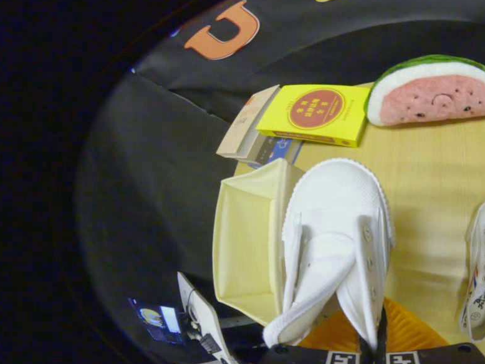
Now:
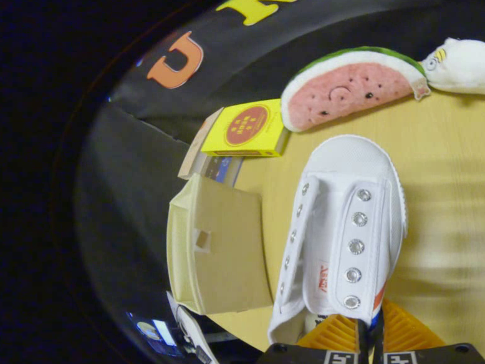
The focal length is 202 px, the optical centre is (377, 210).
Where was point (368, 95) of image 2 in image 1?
[466, 108]
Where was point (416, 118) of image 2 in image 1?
out of view
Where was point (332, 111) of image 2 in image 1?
[429, 115]
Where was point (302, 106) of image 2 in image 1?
[401, 103]
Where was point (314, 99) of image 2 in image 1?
[416, 100]
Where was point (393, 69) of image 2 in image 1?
out of view
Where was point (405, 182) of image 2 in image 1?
out of view
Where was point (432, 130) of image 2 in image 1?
out of view
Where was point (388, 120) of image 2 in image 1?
[476, 134]
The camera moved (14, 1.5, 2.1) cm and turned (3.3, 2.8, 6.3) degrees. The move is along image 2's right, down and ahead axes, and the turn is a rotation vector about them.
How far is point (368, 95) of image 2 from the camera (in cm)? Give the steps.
Match in image 1: (466, 108)
Lens distortion: too large to triangulate
Depth ≈ 29.3 cm
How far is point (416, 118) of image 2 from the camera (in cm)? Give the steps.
Match in image 1: out of view, so can't triangulate
Depth ≈ 31.7 cm
